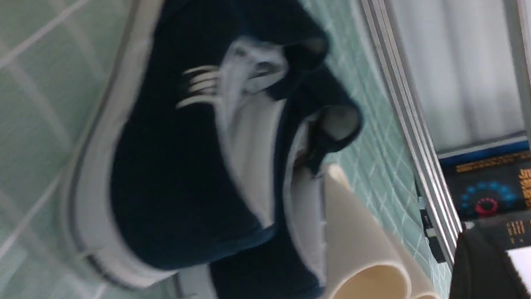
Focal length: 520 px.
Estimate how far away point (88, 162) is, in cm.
23.6
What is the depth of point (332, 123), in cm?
33.0
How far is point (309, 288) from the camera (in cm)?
26.4
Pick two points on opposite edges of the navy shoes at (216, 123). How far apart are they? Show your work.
True size ~ 13.0 cm
Edge pixels: (107, 85), (322, 161)
Size in pixels = sqrt((322 - 107)**2 + (161 - 85)**2) = 228 px
